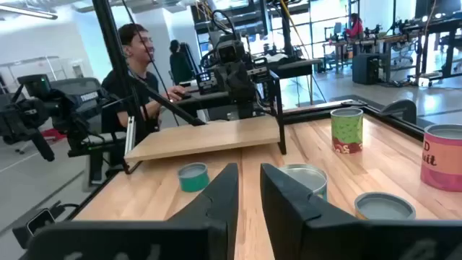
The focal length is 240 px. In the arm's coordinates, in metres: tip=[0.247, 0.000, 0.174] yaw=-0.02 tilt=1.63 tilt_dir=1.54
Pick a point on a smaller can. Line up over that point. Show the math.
Smaller can: pixel (442, 152)
Where the gripper would land: below the picture
Error right in the picture ≈ 0.286 m
Error up in the picture ≈ 0.215 m
Picture right, in the arm's axes = (cos(yaw), sin(yaw)) = (cos(-0.02), sin(-0.02)) = (1.000, -0.020)
Picture up, in the arm's axes = (-sin(yaw), cos(yaw)) = (0.020, 1.000)
Move = error right * picture right + error up * picture up = 0.286 * (1.000, -0.020) + 0.215 * (0.020, 1.000) = (0.290, 0.209) m
Target = tip + move = (0.247, 0.000) + (0.290, 0.209) = (0.537, 0.209) m
Length of the move = sqrt(0.290^2 + 0.209^2) = 0.357 m
Lined up already (within 0.02 m)? 0.357 >= 0.02, so no
